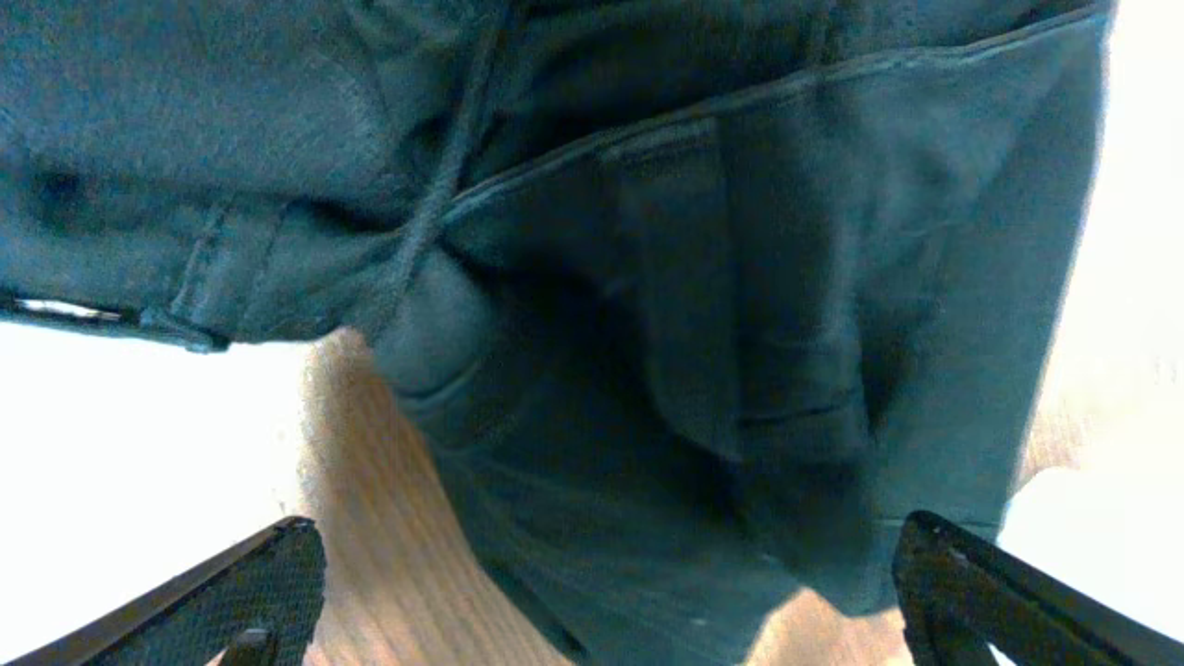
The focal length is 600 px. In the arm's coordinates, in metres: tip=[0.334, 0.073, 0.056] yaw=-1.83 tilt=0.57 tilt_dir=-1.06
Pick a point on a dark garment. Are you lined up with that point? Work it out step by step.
Dark garment: at (709, 326)
Where the gripper would land: (547, 505)
Error right in the image ≈ 0.021 m
Error up in the image ≈ 0.035 m
Image right, in the arm's axes = (cos(yaw), sin(yaw)) = (cos(-1.83), sin(-1.83)) = (-0.256, -0.967)
Image up, in the arm's axes = (-sin(yaw), cos(yaw)) = (0.967, -0.256)
Move = error right × image right + error up × image up = 0.021 × (-0.256, -0.967) + 0.035 × (0.967, -0.256) = (0.028, -0.029) m
Goal = tip + move = (0.334, 0.073) + (0.028, -0.029) = (0.362, 0.044) m
Distance to move = √(0.028² + (-0.029)²) = 0.040 m
Lined up (within 0.02 m)? 0.040 ≥ 0.02, so no
